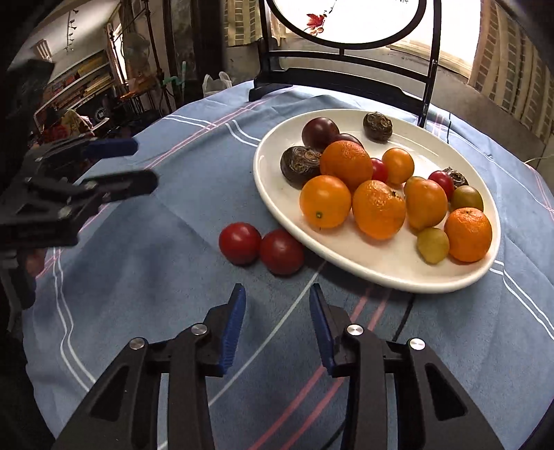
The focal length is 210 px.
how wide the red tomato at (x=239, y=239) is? 0.029 m
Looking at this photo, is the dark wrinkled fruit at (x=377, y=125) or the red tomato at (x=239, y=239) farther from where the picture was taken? the dark wrinkled fruit
